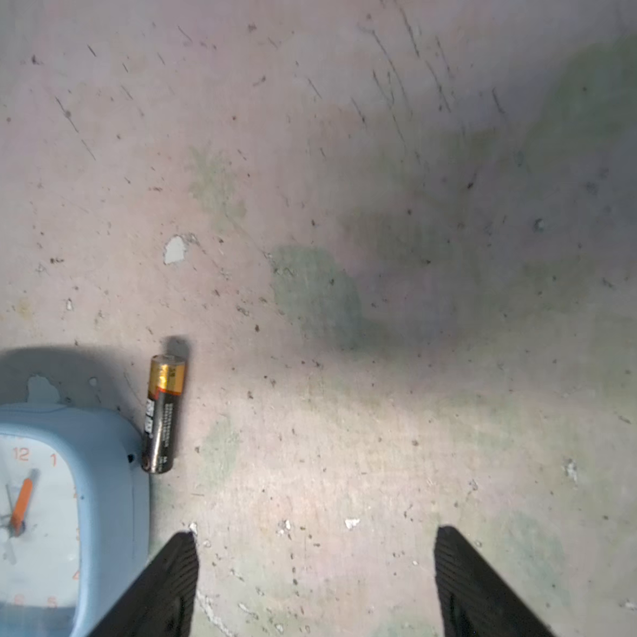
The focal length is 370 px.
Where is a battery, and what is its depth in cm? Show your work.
Position in the image: (165, 366)
Edge pixels: (156, 473), (169, 354)
Size in pixels = √((169 - 156)² + (473 - 354)²) = 120 px
True size ≈ 5.0 cm
Distance from the camera = focal length · true size / size in pixels = 370 · 5.0 / 120 = 15.4 cm
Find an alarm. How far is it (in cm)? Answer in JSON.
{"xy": [28, 481], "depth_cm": 15.3}
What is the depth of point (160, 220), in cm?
16.1
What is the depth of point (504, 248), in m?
0.139
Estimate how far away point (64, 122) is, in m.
0.162
